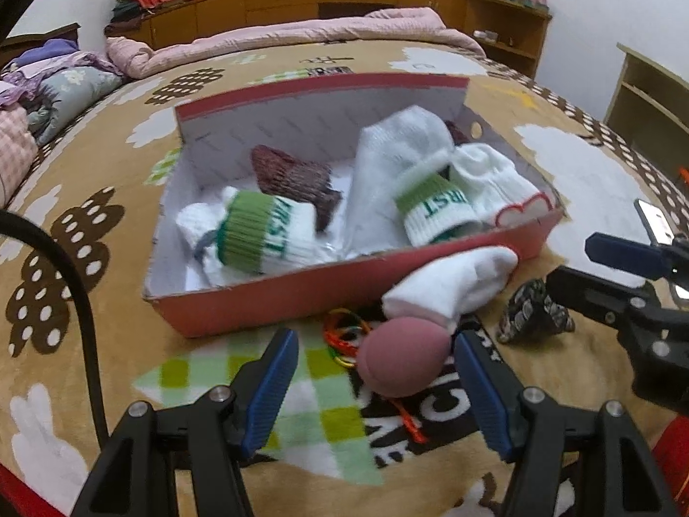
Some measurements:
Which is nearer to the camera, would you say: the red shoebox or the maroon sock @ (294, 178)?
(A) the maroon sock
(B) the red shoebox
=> (B) the red shoebox
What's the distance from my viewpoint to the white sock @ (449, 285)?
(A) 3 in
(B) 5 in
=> (B) 5 in
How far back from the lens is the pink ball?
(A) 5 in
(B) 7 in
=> (A) 5 in
